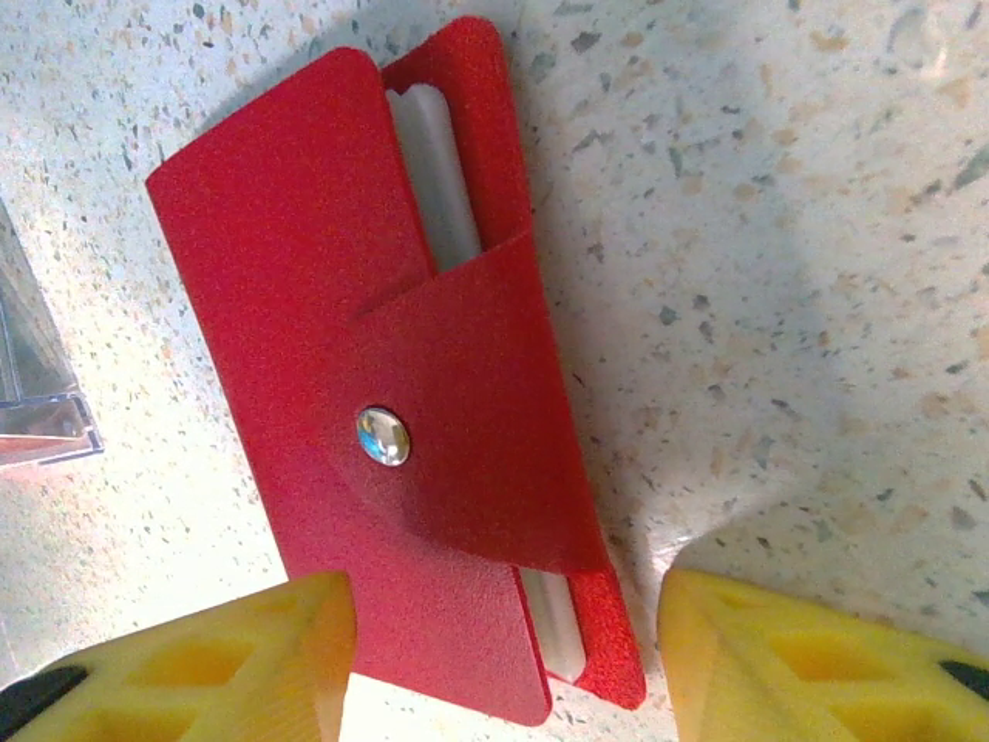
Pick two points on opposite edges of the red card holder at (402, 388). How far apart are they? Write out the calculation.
True size ~ 10.6 cm
Edges: (312, 62), (458, 704)
Size in pixels = sqrt((458 - 312)**2 + (704 - 62)**2) = 658 px
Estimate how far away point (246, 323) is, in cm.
11.0
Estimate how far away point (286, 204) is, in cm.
9.3
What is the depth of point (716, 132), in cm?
6.9
